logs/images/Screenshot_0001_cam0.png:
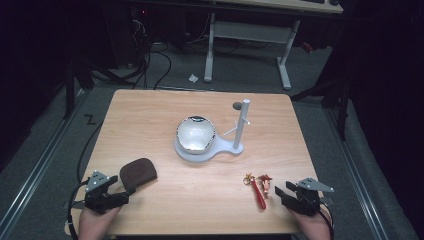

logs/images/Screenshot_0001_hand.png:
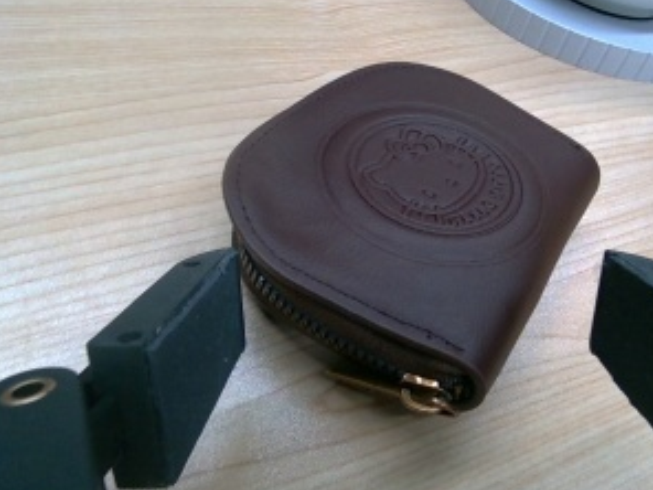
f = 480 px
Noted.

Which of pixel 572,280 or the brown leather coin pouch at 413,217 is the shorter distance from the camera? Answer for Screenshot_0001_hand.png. The brown leather coin pouch at 413,217.
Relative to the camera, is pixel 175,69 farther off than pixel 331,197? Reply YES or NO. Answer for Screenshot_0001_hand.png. YES.
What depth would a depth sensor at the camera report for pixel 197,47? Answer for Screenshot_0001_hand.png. 20.4 cm.
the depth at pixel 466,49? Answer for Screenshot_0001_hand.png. 22.8 cm.
